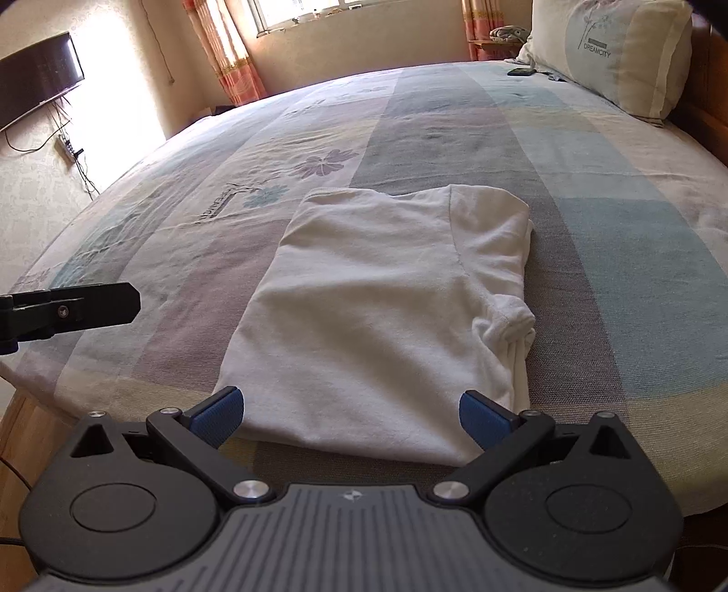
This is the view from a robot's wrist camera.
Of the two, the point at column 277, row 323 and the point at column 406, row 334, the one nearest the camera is the point at column 406, row 334.
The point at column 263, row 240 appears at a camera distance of 37.6 centimetres.
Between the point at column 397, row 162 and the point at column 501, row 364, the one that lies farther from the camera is the point at column 397, row 162.
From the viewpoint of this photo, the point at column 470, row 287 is 20.5 centimetres away.
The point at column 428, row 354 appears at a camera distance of 19.3 centimetres.
